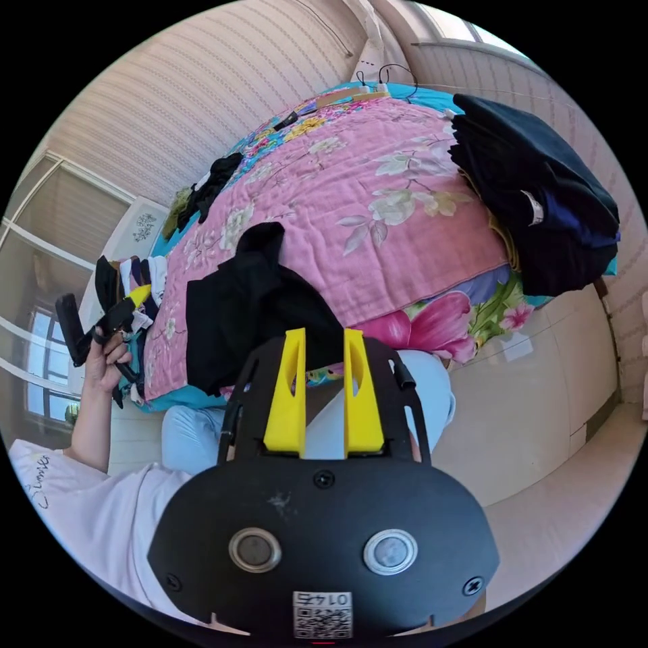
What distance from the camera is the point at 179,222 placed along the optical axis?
0.887m

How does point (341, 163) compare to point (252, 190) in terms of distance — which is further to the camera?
point (252, 190)

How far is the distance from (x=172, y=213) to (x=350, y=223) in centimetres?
159.7

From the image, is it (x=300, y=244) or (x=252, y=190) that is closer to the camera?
(x=300, y=244)

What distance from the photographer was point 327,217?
12.61 inches

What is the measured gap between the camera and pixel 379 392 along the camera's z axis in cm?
7.6

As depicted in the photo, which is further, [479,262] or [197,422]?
[197,422]

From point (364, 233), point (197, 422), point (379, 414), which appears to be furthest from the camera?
point (197, 422)

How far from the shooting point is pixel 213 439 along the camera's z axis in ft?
1.562

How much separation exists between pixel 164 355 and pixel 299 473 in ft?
2.545

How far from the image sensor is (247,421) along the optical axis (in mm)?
64

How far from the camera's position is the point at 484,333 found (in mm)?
248

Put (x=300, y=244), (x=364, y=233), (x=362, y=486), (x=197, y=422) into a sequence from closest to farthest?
(x=362, y=486)
(x=364, y=233)
(x=300, y=244)
(x=197, y=422)

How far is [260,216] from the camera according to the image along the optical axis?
1.448 ft

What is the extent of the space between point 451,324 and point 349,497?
250mm

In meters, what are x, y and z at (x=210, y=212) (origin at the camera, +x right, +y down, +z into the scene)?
(-0.500, -0.526, 0.654)

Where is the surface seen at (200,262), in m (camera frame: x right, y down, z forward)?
(-0.450, -0.247, 0.577)

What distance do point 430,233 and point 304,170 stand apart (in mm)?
418

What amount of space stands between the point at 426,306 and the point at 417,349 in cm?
6.2

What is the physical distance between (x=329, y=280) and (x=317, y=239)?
0.091 m

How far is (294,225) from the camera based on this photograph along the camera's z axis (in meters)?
0.354

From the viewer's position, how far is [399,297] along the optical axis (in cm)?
24.2

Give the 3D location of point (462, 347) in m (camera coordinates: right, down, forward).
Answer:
(0.208, 0.026, 0.238)
